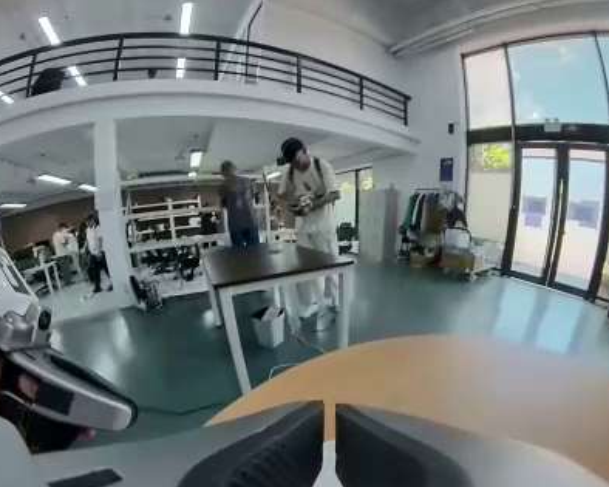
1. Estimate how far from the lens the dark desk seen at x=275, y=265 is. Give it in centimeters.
Approx. 130.7 cm.
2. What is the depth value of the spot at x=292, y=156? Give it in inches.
Approx. 76.8 in.
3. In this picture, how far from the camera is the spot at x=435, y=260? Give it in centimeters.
Approx. 397.4 cm.
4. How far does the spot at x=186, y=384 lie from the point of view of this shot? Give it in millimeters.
Approx. 1307 mm.
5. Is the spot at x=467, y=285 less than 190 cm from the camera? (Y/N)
N.
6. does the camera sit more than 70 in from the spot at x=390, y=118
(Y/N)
Y.
